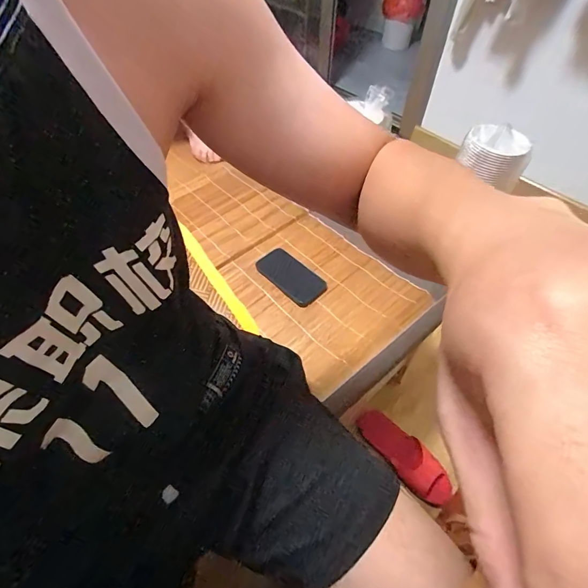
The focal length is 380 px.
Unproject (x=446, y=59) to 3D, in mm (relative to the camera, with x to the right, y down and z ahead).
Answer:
(593, -912, 1489)

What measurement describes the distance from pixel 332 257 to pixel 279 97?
21.33 inches

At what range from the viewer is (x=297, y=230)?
2.808ft

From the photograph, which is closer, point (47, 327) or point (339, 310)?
point (47, 327)

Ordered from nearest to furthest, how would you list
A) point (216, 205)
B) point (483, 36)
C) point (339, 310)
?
point (339, 310)
point (216, 205)
point (483, 36)

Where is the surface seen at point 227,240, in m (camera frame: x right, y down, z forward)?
(-0.145, -0.118, 0.841)

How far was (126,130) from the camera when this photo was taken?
224 mm

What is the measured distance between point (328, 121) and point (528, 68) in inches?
58.44

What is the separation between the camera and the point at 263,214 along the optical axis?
887 millimetres

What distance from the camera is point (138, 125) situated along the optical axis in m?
0.228

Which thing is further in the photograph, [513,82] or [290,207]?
[513,82]

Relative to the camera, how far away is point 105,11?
0.690ft

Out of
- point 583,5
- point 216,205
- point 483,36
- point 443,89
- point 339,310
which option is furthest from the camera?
point 443,89

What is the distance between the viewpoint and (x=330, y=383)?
2.065 ft

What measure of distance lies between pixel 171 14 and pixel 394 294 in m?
0.594

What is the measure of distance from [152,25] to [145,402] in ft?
0.922

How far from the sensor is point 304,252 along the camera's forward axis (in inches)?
32.16

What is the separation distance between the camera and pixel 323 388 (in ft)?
2.061

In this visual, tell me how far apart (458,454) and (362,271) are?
680 mm

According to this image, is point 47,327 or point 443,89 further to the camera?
point 443,89

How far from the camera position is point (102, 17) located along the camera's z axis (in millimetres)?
212

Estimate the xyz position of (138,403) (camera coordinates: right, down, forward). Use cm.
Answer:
(-13.6, 9.6, 33.5)

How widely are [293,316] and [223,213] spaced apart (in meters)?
0.322
